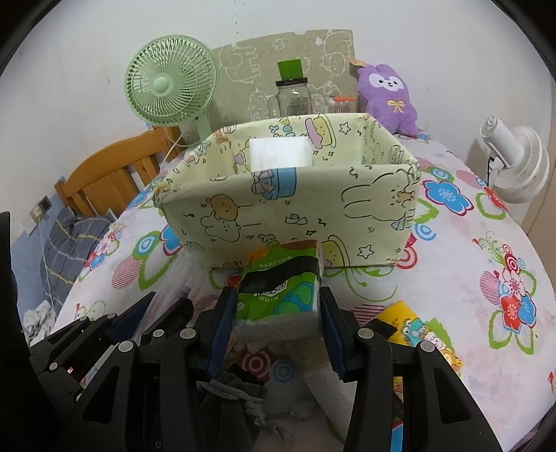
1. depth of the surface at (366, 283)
6.6 in.
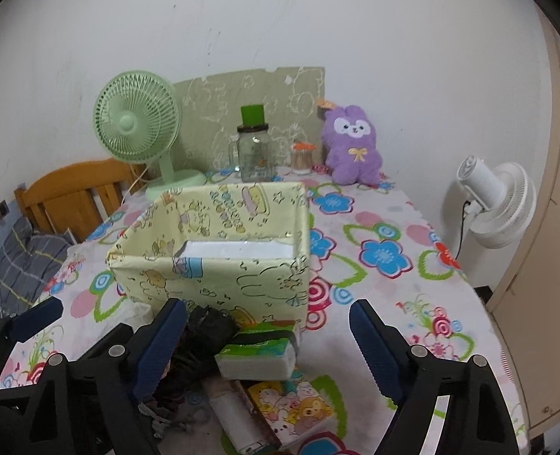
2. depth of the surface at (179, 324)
3.9 in.
